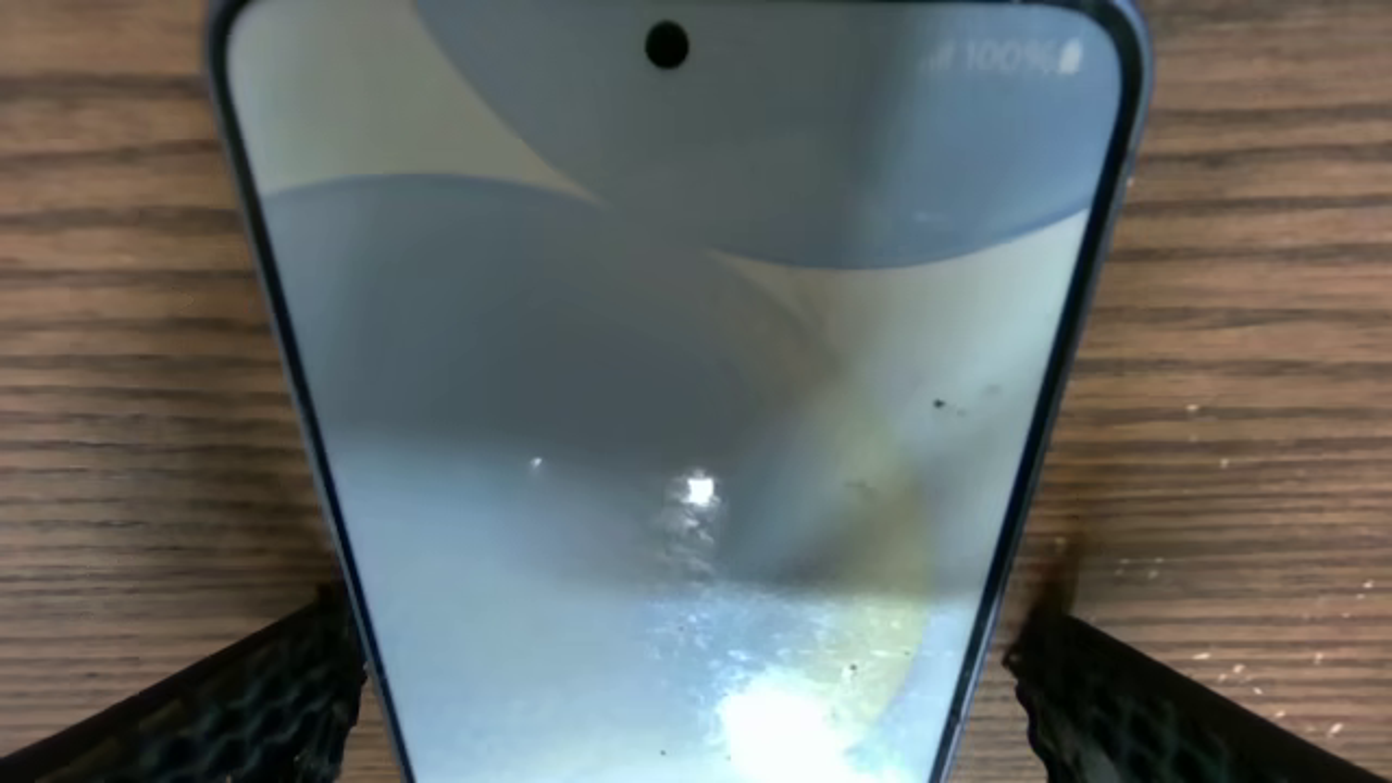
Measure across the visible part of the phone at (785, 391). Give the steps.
Actual size: about 8.1 cm
Endpoints: (294, 391), (1060, 391)
Size in the image = 1060 - 294 = 766 px
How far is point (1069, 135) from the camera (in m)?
0.062
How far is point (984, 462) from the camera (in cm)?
7.7
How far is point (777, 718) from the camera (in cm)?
9.5
